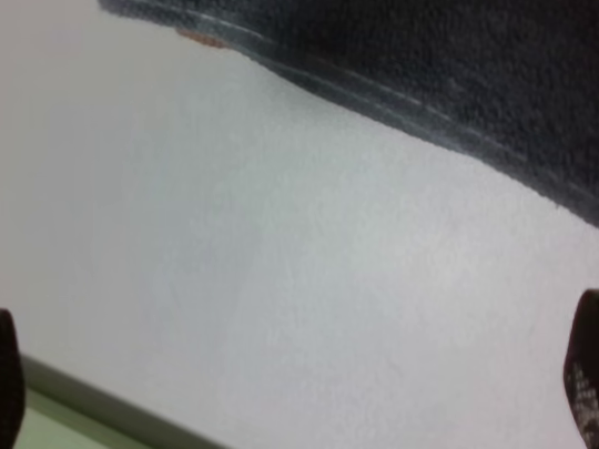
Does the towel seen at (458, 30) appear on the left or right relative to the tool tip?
right
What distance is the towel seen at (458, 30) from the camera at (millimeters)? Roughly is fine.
122 millimetres
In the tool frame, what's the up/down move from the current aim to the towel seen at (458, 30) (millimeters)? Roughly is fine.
up: 54 millimetres
